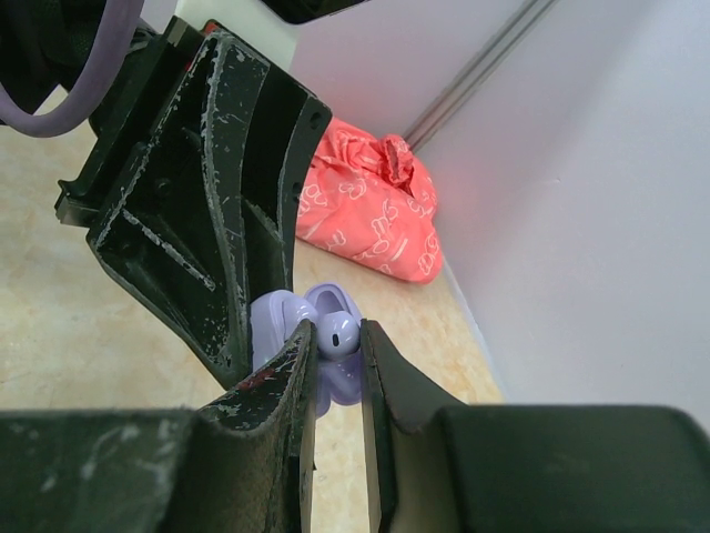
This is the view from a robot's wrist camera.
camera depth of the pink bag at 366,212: 63.0 cm
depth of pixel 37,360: 34.9 cm
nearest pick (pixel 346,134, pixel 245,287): Pixel 245,287
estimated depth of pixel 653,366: 57.6 cm
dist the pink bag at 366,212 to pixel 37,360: 42.3 cm
